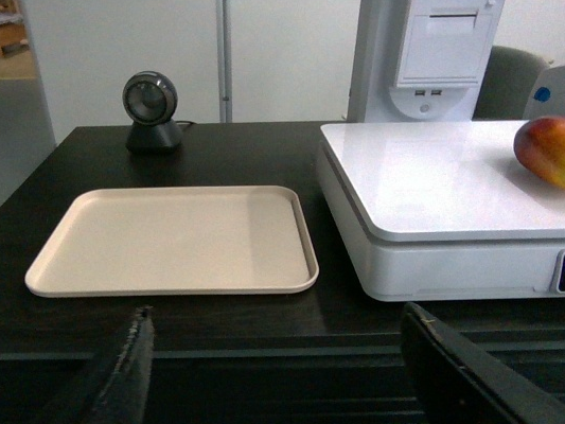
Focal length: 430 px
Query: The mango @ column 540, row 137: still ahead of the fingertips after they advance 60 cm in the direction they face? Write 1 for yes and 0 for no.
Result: 0
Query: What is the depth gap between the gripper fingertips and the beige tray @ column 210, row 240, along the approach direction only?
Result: About 34.8 cm along the axis.
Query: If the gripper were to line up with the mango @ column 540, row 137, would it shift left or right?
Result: Should be right.
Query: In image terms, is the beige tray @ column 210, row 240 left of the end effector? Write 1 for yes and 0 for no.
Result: 1
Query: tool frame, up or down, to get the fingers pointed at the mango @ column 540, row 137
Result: For pointing at the mango @ column 540, row 137, the required vertical shift in the gripper's own frame is down.
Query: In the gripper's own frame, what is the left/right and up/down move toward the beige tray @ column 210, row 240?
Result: The gripper should go 3.6 cm to the left and 20.8 cm down.
